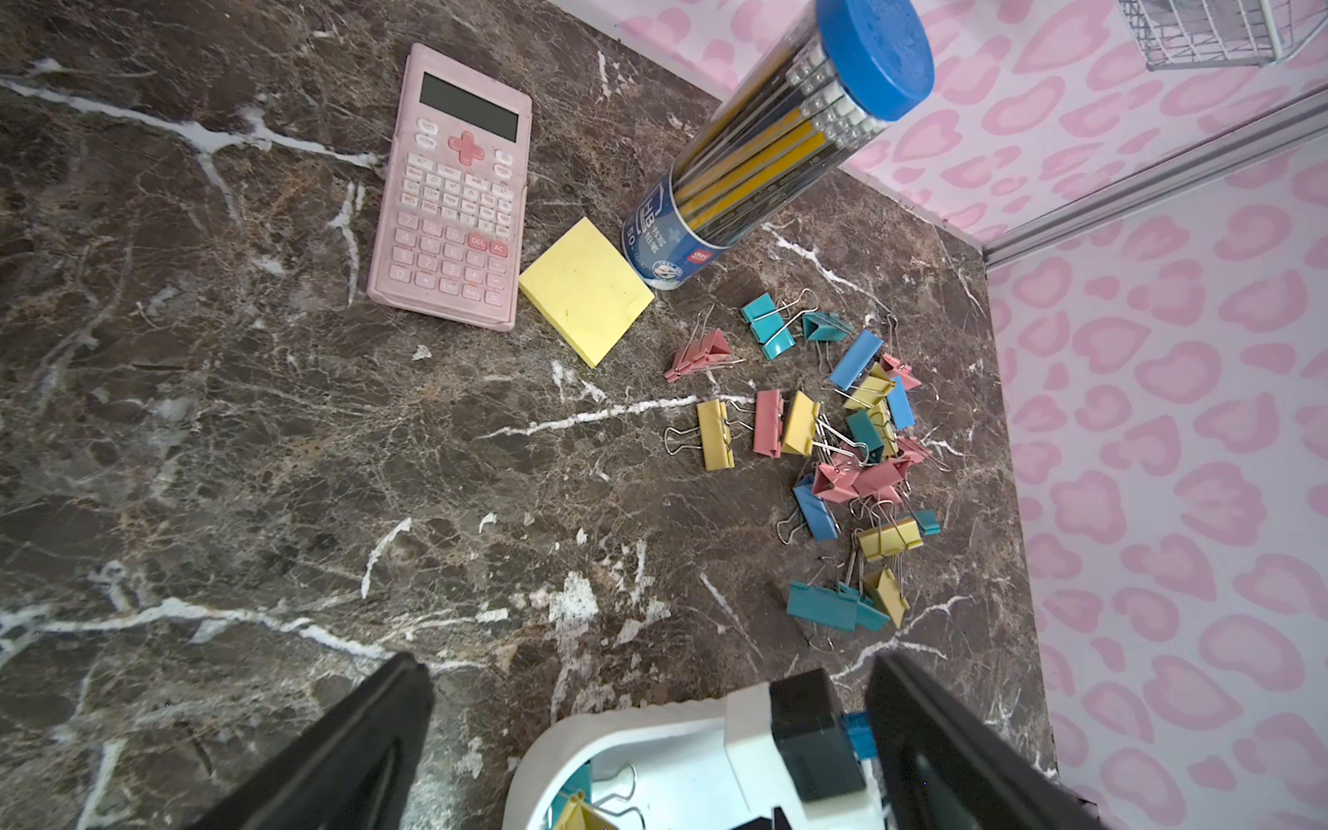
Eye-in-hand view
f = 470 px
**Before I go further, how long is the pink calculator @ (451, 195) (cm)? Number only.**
16.3

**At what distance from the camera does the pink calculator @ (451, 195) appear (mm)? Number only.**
287

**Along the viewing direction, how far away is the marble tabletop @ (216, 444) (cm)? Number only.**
22.4

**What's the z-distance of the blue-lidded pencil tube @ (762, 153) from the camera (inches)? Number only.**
9.9

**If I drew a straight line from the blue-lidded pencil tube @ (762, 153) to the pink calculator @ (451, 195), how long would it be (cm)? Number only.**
18.7

